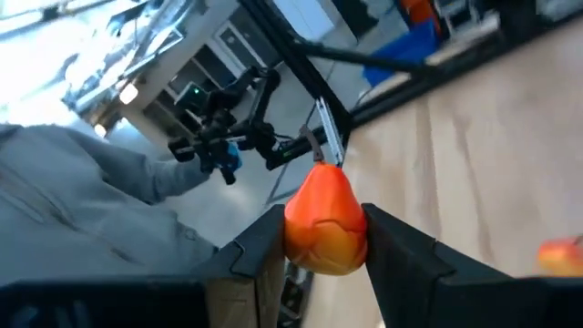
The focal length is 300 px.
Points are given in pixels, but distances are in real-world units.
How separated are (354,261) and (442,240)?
29.4cm

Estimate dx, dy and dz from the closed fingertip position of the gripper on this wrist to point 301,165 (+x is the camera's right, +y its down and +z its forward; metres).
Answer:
(0.079, -0.021, 2.772)

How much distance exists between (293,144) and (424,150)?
41.0 centimetres

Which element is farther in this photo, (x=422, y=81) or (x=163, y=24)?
(x=163, y=24)

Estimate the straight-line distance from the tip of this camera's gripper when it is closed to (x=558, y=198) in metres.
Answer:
0.303

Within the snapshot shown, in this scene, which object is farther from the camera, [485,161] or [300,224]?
[485,161]

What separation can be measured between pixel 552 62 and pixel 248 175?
11.187 ft

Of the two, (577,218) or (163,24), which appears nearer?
(577,218)

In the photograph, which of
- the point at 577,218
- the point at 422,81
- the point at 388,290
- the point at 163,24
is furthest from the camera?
the point at 163,24

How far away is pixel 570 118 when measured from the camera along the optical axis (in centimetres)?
33.5

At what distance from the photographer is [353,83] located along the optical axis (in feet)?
10.372

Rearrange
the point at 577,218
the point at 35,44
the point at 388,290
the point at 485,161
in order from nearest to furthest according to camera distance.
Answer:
1. the point at 388,290
2. the point at 577,218
3. the point at 485,161
4. the point at 35,44

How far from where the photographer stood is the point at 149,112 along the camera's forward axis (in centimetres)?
485.9

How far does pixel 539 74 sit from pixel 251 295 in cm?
53.4

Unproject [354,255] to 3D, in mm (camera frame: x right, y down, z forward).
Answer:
(19, 27, 88)

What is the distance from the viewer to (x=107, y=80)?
14.088ft

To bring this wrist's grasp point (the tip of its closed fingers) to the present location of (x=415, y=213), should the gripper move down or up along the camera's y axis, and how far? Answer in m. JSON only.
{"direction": "down", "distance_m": 0.045}

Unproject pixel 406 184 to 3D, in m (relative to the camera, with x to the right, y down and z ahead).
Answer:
(0.170, 0.028, 0.437)

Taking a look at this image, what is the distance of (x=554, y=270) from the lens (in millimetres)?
230

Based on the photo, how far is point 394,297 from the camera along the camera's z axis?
75 millimetres

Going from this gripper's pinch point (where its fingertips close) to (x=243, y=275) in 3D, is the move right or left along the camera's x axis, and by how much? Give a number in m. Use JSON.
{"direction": "left", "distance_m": 0.020}

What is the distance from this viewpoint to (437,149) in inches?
17.61

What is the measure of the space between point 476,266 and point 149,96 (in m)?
5.454

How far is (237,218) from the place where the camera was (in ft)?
9.683

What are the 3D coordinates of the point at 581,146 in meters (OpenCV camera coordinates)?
(0.301, -0.020, 0.303)

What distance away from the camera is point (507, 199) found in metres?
0.315

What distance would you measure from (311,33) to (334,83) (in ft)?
6.386
